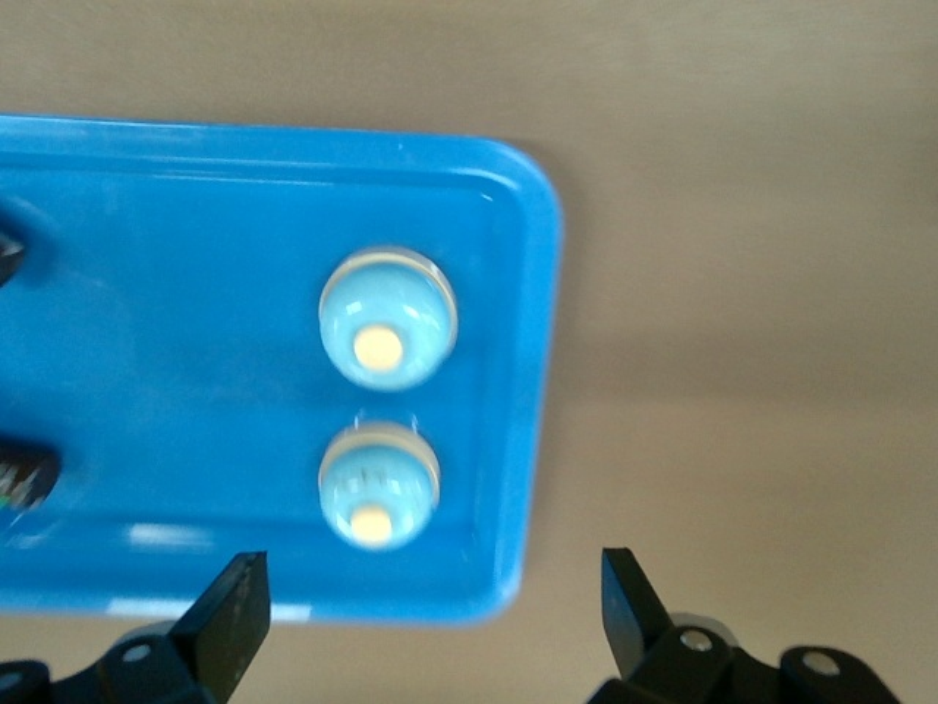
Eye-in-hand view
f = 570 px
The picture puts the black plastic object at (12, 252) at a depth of twenty-five centimetres.
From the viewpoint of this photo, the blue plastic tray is twenty-eight centimetres away.
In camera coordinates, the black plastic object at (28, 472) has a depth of twenty-nine centimetres.
